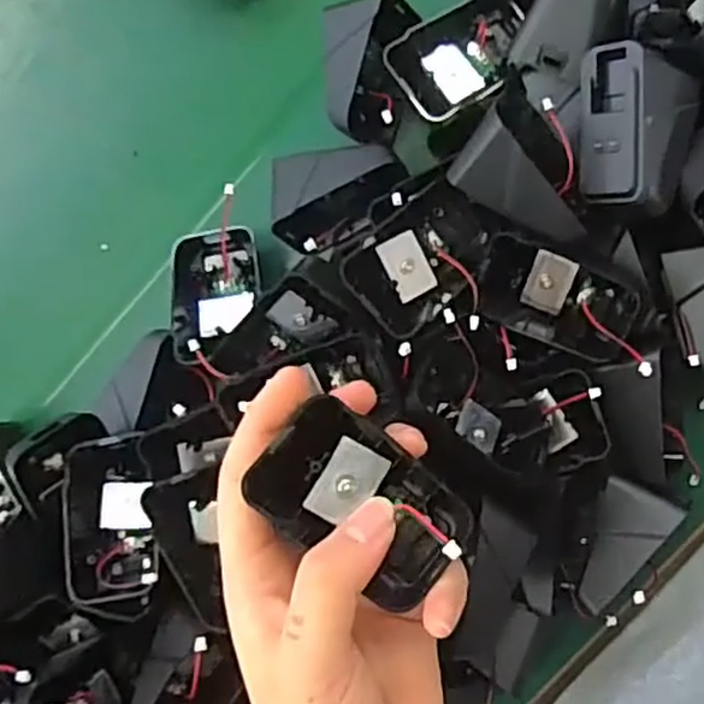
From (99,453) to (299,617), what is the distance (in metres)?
0.17

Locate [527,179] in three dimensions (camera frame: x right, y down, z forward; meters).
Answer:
(0.072, -0.069, 0.300)

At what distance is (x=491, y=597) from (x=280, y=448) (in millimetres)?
129

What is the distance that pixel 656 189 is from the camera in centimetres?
29.3

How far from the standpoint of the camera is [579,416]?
35.3cm

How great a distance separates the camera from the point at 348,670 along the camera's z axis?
23.3 cm

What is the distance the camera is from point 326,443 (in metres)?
0.26

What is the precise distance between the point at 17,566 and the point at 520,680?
0.24m

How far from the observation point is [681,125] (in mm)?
295

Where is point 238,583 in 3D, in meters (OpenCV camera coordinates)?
(-0.035, 0.076, 0.263)

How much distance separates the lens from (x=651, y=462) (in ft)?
1.08

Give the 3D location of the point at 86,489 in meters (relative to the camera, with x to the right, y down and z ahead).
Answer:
(-0.115, 0.062, 0.372)

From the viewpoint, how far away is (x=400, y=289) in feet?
1.12

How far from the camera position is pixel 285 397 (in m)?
0.25

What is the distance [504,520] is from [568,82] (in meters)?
0.19

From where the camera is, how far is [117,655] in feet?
1.21
